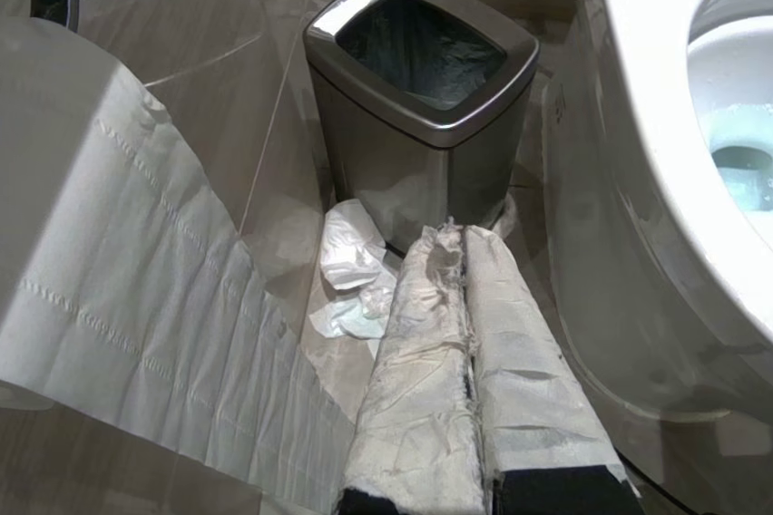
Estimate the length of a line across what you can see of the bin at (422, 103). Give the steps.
Real span: about 25.0 cm
Endpoints: (322, 126), (532, 78)
Span in pixels = sqrt((532 - 322)^2 + (126 - 78)^2) = 215 px
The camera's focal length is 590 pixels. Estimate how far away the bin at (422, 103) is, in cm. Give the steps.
Distance = focal length * real span / span in pixels = 590 * 25.0 / 215 = 68.6 cm
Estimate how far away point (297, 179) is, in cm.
73.1
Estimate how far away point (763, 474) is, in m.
0.676
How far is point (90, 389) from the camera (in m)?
0.174
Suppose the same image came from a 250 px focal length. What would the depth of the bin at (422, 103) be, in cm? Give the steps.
Distance = focal length * real span / span in pixels = 250 * 25.0 / 215 = 29.1 cm
